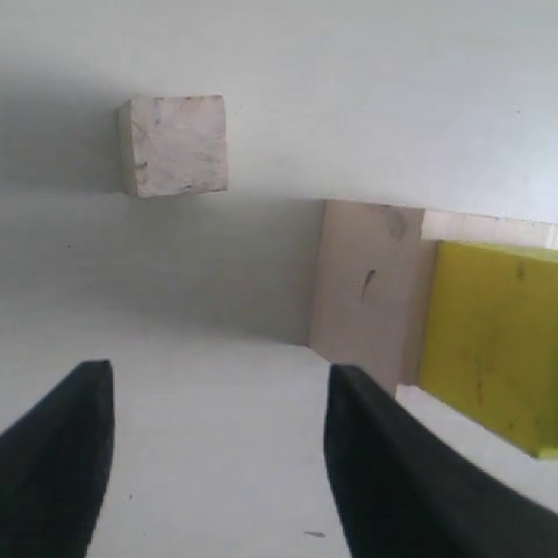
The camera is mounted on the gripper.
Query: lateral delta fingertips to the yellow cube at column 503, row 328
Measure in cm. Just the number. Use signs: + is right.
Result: 9.3
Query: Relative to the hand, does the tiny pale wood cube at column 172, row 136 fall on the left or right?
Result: left
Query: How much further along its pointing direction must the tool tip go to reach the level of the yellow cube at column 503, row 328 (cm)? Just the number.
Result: 7.2
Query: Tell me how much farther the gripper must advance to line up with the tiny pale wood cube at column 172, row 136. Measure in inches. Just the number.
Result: 5.2
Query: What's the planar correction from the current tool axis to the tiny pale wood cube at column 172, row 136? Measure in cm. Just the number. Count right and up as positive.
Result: (-2.1, 3.5)
